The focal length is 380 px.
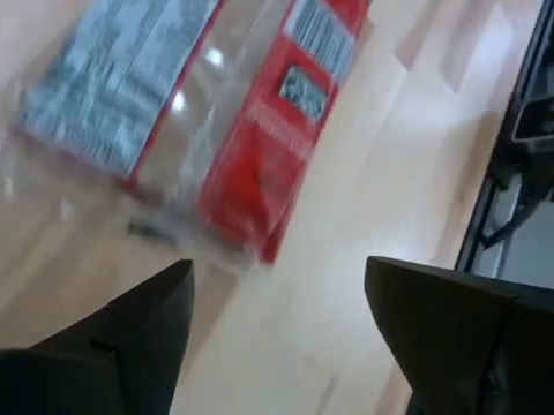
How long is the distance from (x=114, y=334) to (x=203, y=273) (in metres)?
0.08

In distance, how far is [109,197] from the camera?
116 millimetres

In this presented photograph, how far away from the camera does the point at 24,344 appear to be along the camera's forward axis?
98 millimetres

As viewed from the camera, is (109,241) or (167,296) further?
(109,241)

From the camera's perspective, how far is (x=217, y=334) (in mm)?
142

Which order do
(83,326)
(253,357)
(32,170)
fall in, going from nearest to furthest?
(83,326) → (32,170) → (253,357)

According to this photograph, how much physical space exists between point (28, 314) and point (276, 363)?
0.329 feet

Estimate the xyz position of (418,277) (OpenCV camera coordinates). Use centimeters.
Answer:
(3.0, 1.5, 8.3)

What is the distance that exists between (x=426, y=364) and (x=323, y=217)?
117 mm

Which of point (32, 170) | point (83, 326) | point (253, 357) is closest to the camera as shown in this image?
point (83, 326)

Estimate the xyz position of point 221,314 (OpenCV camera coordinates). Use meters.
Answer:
(-0.022, 0.042, 0.144)

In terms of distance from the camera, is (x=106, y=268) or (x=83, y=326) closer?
(x=83, y=326)

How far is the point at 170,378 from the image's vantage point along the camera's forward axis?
0.270ft

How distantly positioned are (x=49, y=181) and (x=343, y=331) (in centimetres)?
15.2

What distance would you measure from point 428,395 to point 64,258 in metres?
0.10

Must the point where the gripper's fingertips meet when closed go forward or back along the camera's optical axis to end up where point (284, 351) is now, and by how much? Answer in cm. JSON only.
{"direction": "forward", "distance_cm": 5.5}

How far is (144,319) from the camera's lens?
0.228 feet

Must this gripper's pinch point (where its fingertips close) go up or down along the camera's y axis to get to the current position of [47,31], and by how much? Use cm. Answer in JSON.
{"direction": "up", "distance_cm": 7.4}

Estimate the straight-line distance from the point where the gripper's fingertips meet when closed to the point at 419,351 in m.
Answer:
0.04

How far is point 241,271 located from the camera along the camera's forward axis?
152mm

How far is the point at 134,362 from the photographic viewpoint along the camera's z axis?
65mm

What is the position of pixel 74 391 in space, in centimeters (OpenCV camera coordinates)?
(-2.8, 2.5, 4.8)

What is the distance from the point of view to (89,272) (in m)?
0.11

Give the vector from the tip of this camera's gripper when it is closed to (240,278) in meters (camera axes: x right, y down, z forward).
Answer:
(-0.015, 0.009, 0.042)

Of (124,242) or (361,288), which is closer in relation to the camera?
(124,242)

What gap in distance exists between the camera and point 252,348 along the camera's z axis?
0.500 ft

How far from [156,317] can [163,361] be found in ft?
0.04
